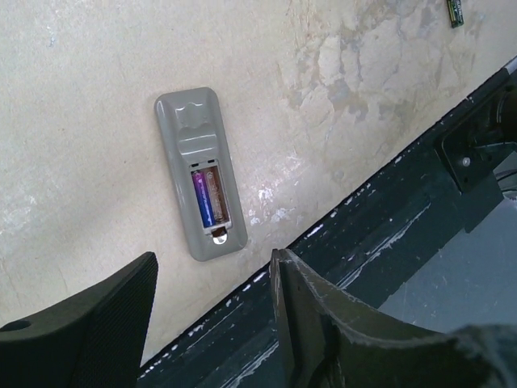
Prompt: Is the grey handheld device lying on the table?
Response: Yes, it is.

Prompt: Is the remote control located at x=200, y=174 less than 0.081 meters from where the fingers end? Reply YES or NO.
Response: NO.

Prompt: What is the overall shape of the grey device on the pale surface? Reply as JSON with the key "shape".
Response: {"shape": "rounded rectangle"}

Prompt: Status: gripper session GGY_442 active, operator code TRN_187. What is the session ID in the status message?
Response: GGY_442

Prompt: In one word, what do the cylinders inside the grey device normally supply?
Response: Power

